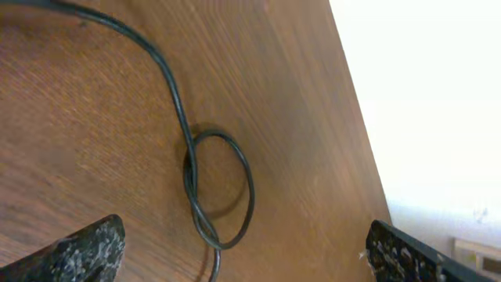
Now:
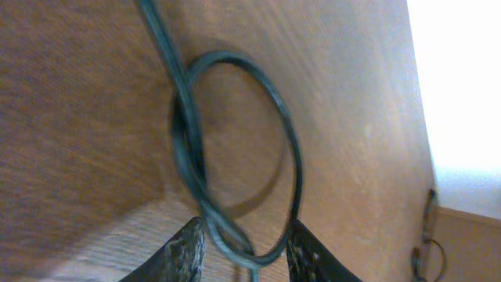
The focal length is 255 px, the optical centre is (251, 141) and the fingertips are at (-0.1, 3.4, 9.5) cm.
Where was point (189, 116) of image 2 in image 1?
[193, 162]
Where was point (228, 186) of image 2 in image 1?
[209, 200]
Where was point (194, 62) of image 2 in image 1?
[199, 136]
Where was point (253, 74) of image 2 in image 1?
[230, 141]
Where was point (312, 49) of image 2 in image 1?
[272, 128]
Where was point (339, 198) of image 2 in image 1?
[288, 225]
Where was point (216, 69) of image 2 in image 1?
[210, 138]
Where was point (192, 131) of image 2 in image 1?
[194, 169]
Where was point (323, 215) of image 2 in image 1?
[274, 234]
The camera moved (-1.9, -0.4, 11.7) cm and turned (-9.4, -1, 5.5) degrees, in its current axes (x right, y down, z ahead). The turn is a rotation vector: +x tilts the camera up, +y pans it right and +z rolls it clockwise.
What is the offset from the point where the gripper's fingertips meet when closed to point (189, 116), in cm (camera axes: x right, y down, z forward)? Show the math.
In image 1: (193, 162)
Lens distortion: small, but there's too little parallax to triangulate reliably
Depth by eye ≈ 11.0 cm
Right of the camera = (x - centre x) * depth / focal length = (189 - 251) * 11.0 / 255 = -2.7 cm
Down from the camera = (y - centre y) * depth / focal length = (116 - 141) * 11.0 / 255 = -1.1 cm
Offset = (right, down, depth) - fingertips = (-2.7, -1.1, 11.0) - (-0.1, 3.4, 9.5) = (-2.6, -4.5, 1.5) cm
Between the fingers? no
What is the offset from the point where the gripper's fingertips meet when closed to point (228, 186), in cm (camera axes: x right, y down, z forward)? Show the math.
In image 1: (209, 200)
Lens distortion: small
Without the rotation = (209, 200) rotated by (9.4, 1, -5.5) degrees = (218, 161)
Parallax in y = 161 - 186 = -25 px
Pixels from centre = 161 - 141 = 20 px
Depth = (focal length * move down - pixels from centre * move ahead) / parallax = (255 * (-0.4) - 20 * 11.7) / (-25) = (-102 - 234) / (-25) = -336 / (-25) = 13.4 cm
Right of the camera = (x - centre x) * depth / focal length = (228 - 251) * 13.4 / 255 = -1.2 cm
Down from the camera = (y - centre y) * depth / focal length = (186 - 141) * 13.4 / 255 = 2.4 cm
Offset = (right, down, depth) - fingertips = (-1.2, 2.4, 13.4) - (-0.1, 3.4, 9.5) = (-1.1, -1.0, 3.9) cm
Between the fingers? no
